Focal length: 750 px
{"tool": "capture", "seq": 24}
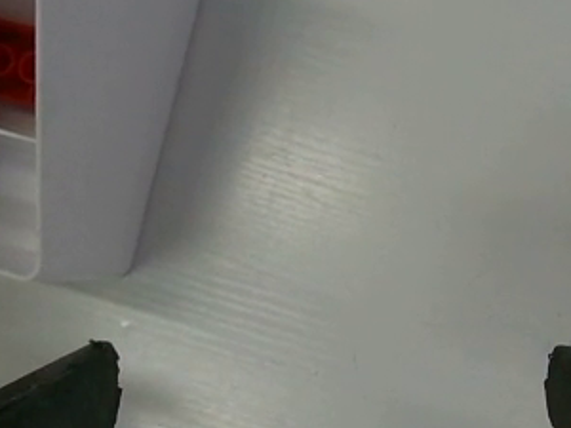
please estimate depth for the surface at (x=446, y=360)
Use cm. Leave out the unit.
29.8
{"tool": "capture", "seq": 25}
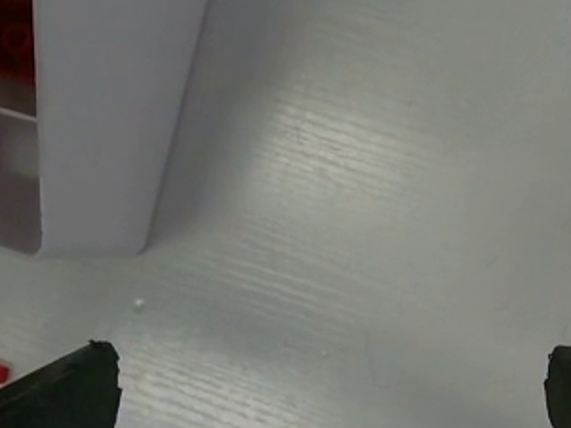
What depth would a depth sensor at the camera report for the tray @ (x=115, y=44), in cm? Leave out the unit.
27.4
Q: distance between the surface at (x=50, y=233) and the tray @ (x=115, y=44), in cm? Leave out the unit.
7.0
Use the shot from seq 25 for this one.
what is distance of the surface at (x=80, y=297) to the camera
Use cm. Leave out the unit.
34.5
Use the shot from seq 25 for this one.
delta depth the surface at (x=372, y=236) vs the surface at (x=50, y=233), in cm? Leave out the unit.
4.1
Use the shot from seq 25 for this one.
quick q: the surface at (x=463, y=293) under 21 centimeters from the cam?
no
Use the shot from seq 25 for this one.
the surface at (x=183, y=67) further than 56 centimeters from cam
no
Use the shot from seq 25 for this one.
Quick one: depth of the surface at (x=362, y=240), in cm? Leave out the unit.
30.6
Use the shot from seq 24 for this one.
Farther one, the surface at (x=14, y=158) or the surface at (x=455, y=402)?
surface at (x=14, y=158)
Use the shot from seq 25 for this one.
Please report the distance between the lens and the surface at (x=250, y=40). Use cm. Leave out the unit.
32.7
